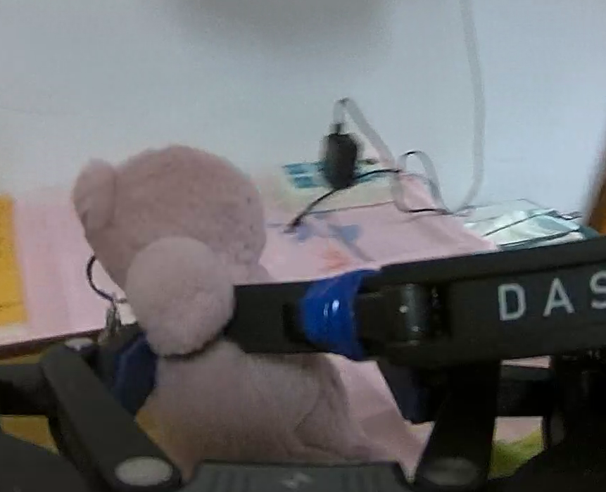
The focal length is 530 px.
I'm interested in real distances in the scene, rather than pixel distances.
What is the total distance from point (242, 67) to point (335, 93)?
16.0 centimetres

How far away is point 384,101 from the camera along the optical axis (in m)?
0.803

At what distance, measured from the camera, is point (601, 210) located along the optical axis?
1.406 m

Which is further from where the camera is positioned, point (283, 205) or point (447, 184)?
point (447, 184)

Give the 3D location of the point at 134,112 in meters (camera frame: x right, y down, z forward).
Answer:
(-0.211, -0.163, 0.616)

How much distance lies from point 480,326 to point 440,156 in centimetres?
90.9

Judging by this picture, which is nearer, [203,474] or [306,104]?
[203,474]

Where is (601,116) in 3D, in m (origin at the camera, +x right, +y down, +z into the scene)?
(0.787, -0.321, 1.187)

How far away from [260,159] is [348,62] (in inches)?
7.62

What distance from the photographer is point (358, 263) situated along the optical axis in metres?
0.594

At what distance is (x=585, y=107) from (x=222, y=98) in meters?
0.937

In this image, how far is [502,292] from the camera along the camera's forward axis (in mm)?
73

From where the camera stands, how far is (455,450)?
67mm

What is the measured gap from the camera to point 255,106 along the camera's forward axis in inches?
27.40

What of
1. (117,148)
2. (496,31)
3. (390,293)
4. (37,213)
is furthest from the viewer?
(496,31)

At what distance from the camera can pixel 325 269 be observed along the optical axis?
1.891 feet

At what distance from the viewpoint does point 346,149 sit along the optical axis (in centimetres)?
63.9
